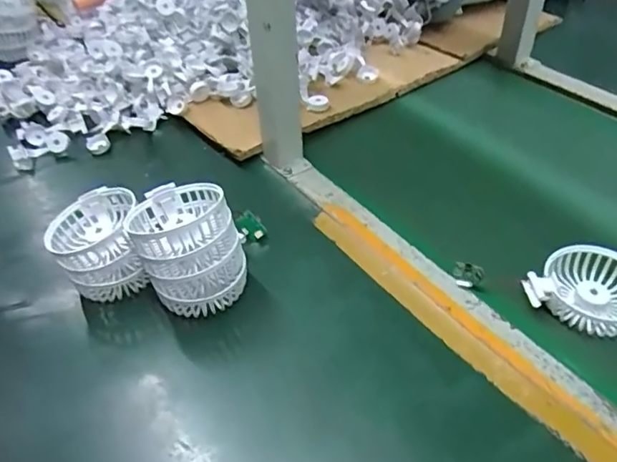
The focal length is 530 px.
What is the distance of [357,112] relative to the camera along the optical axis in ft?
2.475

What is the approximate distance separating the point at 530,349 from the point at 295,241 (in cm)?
25.5

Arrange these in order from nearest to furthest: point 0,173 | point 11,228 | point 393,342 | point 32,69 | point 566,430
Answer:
point 566,430 → point 393,342 → point 11,228 → point 0,173 → point 32,69

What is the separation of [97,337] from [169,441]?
5.55 inches

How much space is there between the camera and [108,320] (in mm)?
520

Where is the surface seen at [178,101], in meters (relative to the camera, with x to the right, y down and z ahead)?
(-0.179, -0.178, 0.732)

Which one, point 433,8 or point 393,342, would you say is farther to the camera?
point 433,8

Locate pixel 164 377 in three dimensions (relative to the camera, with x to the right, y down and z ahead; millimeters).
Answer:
(-126, 128, 465)

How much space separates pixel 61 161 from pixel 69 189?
0.199ft

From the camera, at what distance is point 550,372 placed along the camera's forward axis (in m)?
0.438

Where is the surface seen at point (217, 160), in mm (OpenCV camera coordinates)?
(-120, -92, 695)

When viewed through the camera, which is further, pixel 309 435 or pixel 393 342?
pixel 393 342

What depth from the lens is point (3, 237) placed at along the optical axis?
59.1 cm

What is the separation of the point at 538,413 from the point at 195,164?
49.5 centimetres

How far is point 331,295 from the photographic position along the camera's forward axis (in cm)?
50.5

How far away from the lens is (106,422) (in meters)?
0.436

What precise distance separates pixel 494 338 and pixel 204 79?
0.524 meters

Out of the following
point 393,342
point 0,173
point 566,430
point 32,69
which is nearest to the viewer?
point 566,430

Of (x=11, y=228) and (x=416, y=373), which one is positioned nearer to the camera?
(x=416, y=373)

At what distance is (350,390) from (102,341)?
238 millimetres

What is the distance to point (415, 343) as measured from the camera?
1.516 feet

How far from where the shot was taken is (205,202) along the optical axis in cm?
51.5

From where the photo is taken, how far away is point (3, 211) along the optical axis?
63.4cm
